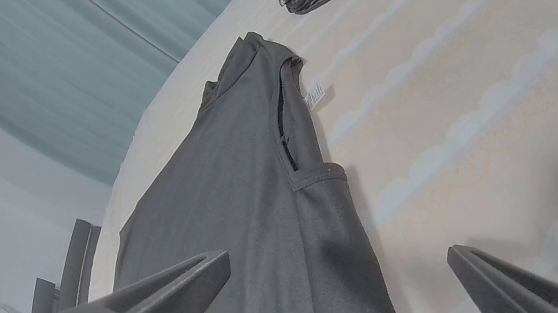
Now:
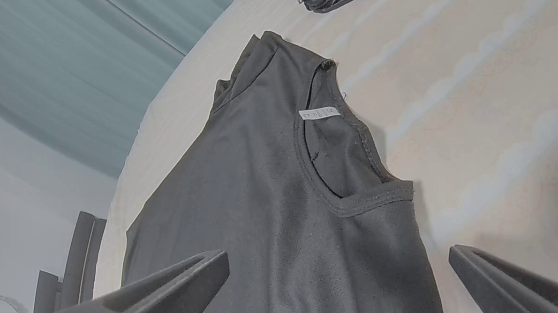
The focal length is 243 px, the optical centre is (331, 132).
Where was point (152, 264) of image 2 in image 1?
[143, 261]
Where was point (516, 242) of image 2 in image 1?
[466, 207]
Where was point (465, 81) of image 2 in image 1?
[421, 63]
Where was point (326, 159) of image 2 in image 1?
[297, 147]
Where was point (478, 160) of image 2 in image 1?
[429, 132]
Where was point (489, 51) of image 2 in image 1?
[445, 35]
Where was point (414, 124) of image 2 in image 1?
[373, 105]
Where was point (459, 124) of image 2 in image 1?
[413, 101]
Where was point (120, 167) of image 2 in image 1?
[115, 174]
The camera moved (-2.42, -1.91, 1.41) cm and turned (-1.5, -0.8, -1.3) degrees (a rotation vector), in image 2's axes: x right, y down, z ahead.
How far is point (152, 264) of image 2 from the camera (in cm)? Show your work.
Same point in image 1: (143, 261)
Lens distortion: too large to triangulate
Depth ≈ 32.4 cm
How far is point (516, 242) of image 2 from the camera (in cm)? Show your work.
Same point in image 1: (466, 207)
Lens distortion: too large to triangulate
Depth ≈ 10.1 cm
